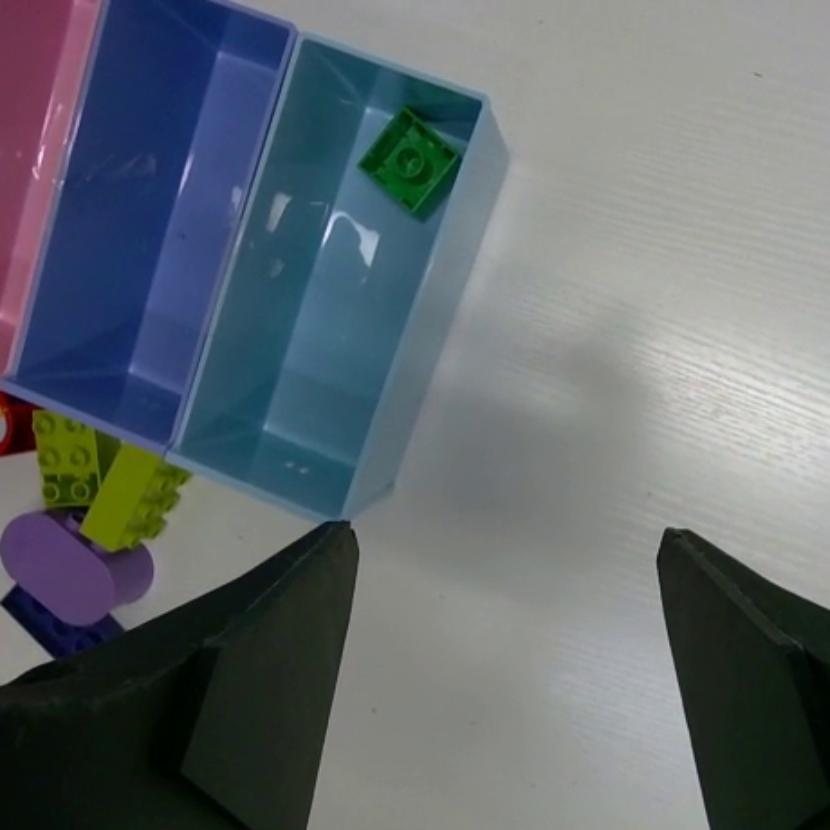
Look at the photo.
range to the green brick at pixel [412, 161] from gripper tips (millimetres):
219
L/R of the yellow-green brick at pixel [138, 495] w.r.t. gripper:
left
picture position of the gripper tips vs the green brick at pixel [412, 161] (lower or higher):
lower
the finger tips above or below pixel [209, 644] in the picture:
above
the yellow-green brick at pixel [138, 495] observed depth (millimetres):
324
